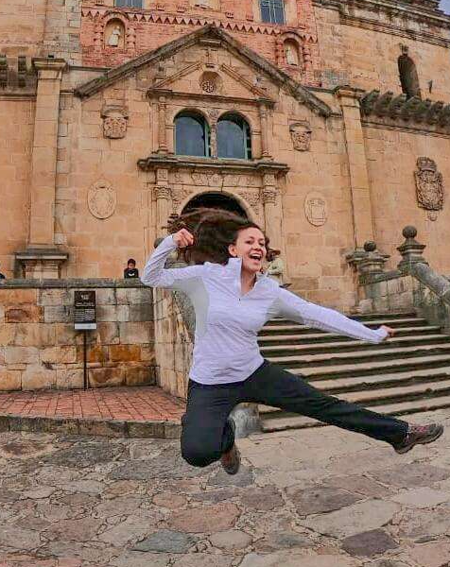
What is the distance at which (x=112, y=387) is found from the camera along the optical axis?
868 cm

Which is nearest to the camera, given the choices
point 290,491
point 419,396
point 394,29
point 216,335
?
point 216,335

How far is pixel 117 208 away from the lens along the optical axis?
13495 mm

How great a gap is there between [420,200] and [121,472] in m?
16.0

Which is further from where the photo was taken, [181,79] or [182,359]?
[181,79]

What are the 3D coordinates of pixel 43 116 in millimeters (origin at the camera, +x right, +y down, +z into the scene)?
(-5476, -5054, 13539)

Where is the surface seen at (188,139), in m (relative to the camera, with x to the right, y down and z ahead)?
(-1.18, -4.68, 14.64)

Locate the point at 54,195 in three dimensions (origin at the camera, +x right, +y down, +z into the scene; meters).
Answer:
(-4.97, -2.59, 13.17)

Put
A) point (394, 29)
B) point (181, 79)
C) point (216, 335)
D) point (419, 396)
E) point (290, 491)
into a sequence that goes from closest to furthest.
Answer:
point (216, 335)
point (290, 491)
point (419, 396)
point (181, 79)
point (394, 29)

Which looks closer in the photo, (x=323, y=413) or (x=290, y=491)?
(x=323, y=413)

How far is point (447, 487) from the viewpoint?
3682mm

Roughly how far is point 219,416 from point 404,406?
4578mm

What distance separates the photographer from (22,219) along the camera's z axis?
13408 millimetres

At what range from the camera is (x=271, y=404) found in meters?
2.83

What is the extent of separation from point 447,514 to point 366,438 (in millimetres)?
1956

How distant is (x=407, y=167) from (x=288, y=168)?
5451 millimetres

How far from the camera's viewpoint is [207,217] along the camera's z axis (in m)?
2.87

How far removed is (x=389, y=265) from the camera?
53.4ft

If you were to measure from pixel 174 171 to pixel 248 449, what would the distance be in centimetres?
1053

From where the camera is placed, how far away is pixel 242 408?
565 cm

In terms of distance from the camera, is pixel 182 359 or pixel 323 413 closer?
pixel 323 413

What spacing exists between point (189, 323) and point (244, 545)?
12.8 ft

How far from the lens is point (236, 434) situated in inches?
219
